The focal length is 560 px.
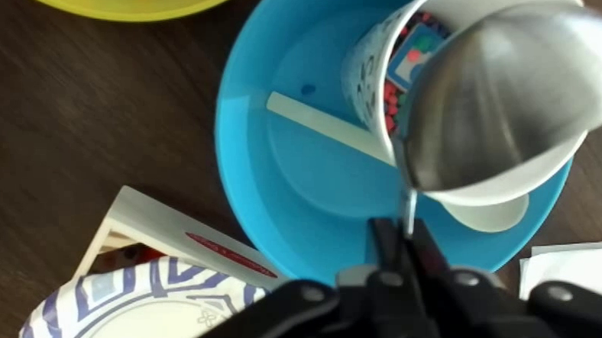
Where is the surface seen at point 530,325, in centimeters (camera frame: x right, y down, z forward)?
(4.2, 2.9, 10.3)

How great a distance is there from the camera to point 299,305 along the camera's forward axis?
0.114 m

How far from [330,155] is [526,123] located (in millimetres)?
191

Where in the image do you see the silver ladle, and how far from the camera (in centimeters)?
[520,90], 13.1 centimeters

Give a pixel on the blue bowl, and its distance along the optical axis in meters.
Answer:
[299, 150], 0.314 meters

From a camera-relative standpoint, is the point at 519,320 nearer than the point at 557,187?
Yes

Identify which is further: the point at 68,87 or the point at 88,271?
the point at 68,87

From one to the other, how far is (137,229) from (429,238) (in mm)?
149

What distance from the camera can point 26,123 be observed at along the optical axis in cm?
29.4

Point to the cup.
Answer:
(367,78)

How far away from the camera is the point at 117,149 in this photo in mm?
304

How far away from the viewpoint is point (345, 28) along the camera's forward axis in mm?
305

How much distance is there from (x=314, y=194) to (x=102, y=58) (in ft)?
0.443

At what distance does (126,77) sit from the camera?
0.976 feet

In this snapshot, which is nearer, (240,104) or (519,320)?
(519,320)

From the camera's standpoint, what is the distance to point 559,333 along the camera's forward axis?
11.4 centimetres

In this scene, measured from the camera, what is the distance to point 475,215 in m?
0.301

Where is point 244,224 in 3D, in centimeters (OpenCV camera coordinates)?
(-2.6, 2.5, 25.2)

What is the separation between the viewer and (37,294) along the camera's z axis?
1.023 feet

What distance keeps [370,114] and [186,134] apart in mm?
122

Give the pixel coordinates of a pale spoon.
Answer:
(490,214)
